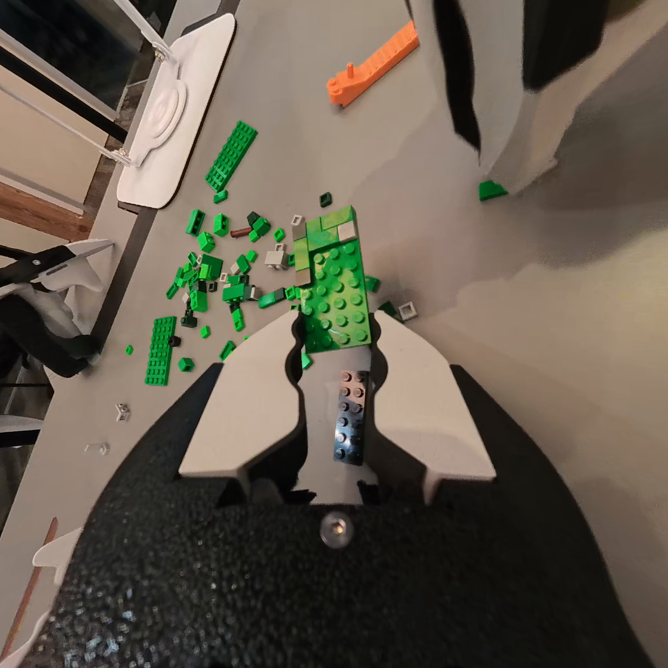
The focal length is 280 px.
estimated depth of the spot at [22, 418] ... 176.0 centimetres
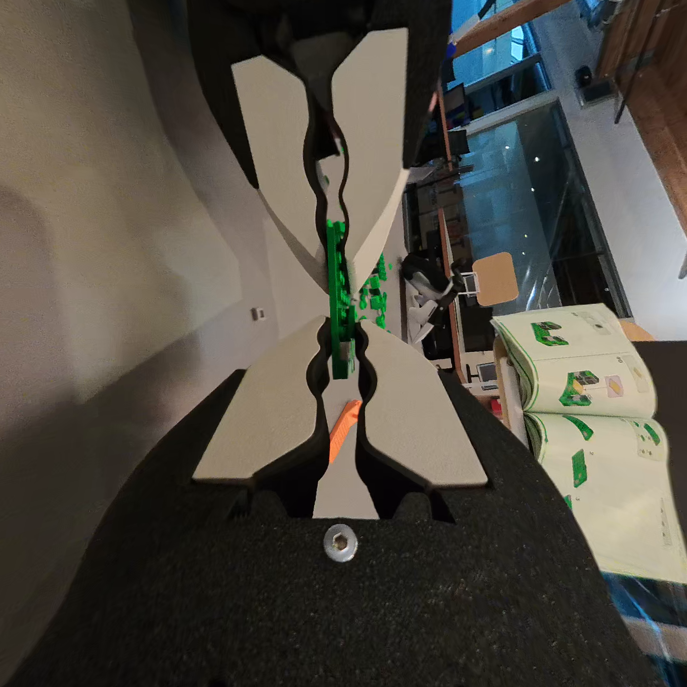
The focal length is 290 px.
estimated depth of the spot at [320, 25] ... 10.5 centimetres
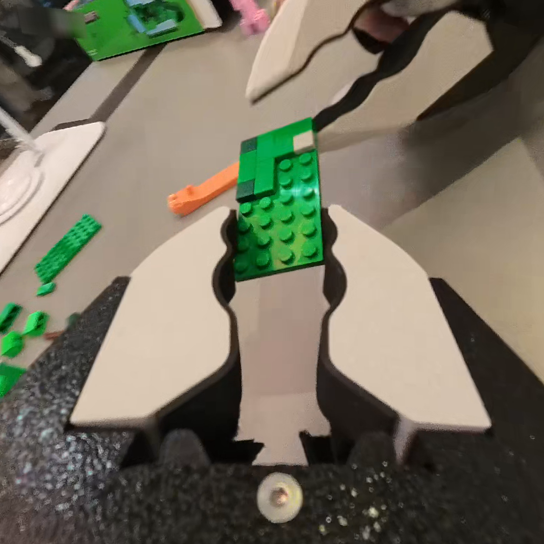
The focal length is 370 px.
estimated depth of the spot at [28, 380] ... 7.1 centimetres
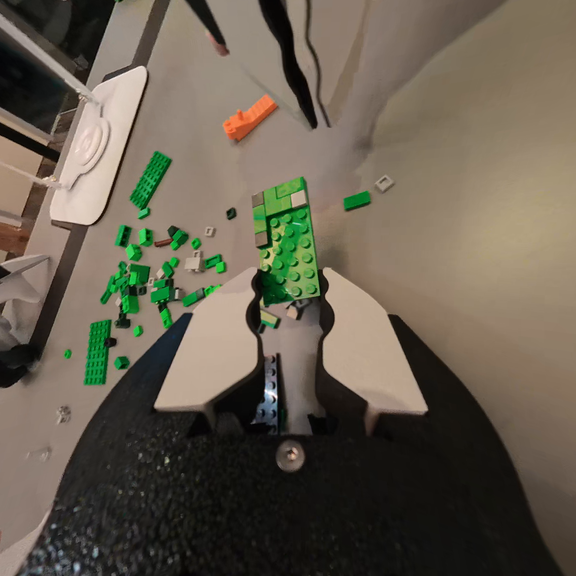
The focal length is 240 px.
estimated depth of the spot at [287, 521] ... 4.1 centimetres
